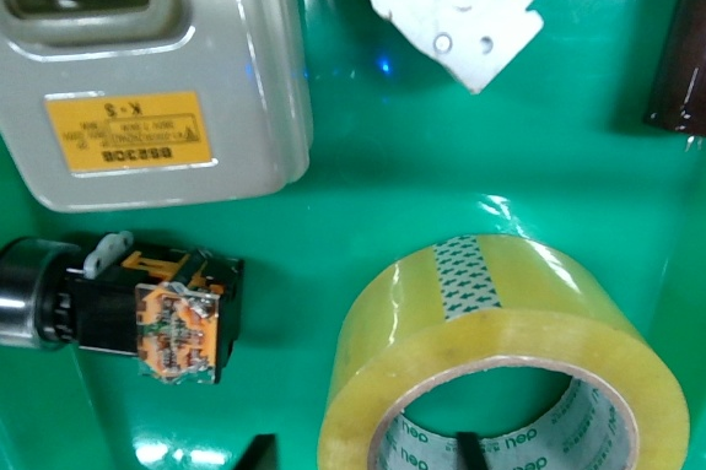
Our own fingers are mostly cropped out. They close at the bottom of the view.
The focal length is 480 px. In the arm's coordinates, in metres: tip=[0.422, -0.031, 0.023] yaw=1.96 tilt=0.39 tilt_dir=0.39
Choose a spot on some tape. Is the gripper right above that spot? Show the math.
Tape: at (475, 303)
Going straight down, the gripper lands at: (366, 455)
Gap right in the image ~ 0.032 m
Gap up in the image ~ 0.066 m
Image right, in the arm's axes = (cos(yaw), sin(yaw)) = (cos(1.96), sin(1.96)) = (-0.379, 0.925)
Image up, in the arm's axes = (-sin(yaw), cos(yaw)) = (-0.925, -0.379)
Move = gap right * image right + gap up * image up = 0.032 * (-0.379, 0.925) + 0.066 * (-0.925, -0.379) = (-0.073, 0.005) m
Target = tip + move = (0.422, -0.031) + (-0.073, 0.005) = (0.349, -0.026) m
Length of the move = sqrt((-0.073)**2 + 0.005**2) = 0.073 m
Lined up (within 0.02 m)? 0.073 >= 0.02, so no
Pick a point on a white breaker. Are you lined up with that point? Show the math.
White breaker: at (154, 91)
Going straight down, the gripper lands at: (366, 455)
Gap right in the image ~ -0.034 m
Gap up in the image ~ 0.121 m
Image right, in the arm's axes = (cos(yaw), sin(yaw)) = (cos(1.96), sin(1.96)) = (-0.379, 0.925)
Image up, in the arm's axes = (-sin(yaw), cos(yaw)) = (-0.925, -0.379)
Move = gap right * image right + gap up * image up = -0.034 * (-0.379, 0.925) + 0.121 * (-0.925, -0.379) = (-0.099, -0.077) m
Target = tip + move = (0.422, -0.031) + (-0.099, -0.077) = (0.323, -0.108) m
Length of the move = sqrt((-0.099)**2 + (-0.077)**2) = 0.125 m
Lined up (within 0.02 m)? 0.125 >= 0.02, so no
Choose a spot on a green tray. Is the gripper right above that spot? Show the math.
Green tray: at (546, 158)
Going straight down, the gripper lands at: (366, 455)
Gap right in the image ~ 0.060 m
Gap up in the image ~ 0.093 m
Image right, in the arm's axes = (cos(yaw), sin(yaw)) = (cos(1.96), sin(1.96)) = (-0.379, 0.925)
Image up, in the arm's axes = (-sin(yaw), cos(yaw)) = (-0.925, -0.379)
Move = gap right * image right + gap up * image up = 0.060 * (-0.379, 0.925) + 0.093 * (-0.925, -0.379) = (-0.109, 0.020) m
Target = tip + move = (0.422, -0.031) + (-0.109, 0.020) = (0.313, -0.011) m
Length of the move = sqrt((-0.109)**2 + 0.020**2) = 0.111 m
Lined up (within 0.02 m)? 0.111 >= 0.02, so no
